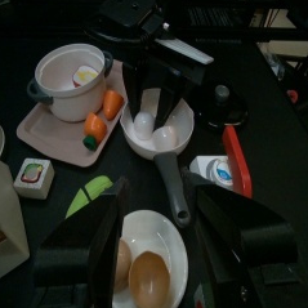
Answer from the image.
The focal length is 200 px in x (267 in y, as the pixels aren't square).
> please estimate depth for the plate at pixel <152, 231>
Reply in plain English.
The plate at pixel <152, 231> has a depth from the camera of 27.0 centimeters.
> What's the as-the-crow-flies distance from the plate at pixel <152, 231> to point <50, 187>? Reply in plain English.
A straight line from the plate at pixel <152, 231> to point <50, 187> would be 16.4 centimeters long.
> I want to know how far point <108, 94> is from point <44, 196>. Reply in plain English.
The actual distance between point <108, 94> and point <44, 196> is close to 17.2 centimeters.
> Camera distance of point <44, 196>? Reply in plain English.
The distance between the lens and point <44, 196> is 28.7 centimeters.
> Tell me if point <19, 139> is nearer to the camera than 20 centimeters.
no
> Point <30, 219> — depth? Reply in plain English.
The depth of point <30, 219> is 27.8 centimeters.
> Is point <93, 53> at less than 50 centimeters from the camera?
yes
